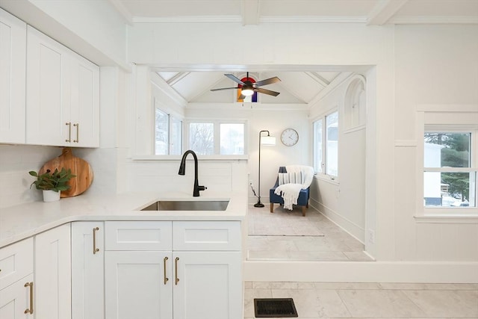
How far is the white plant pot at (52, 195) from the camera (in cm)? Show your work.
Edge pixels: (42, 196), (60, 196)
Actual size ≈ 13.2 cm
Size in pixels = 60 − 42 = 18 px
Focal length ≈ 240 px
Distance = focal length × actual size / size in pixels = 240 × 13.2 / 18 = 176.0 cm
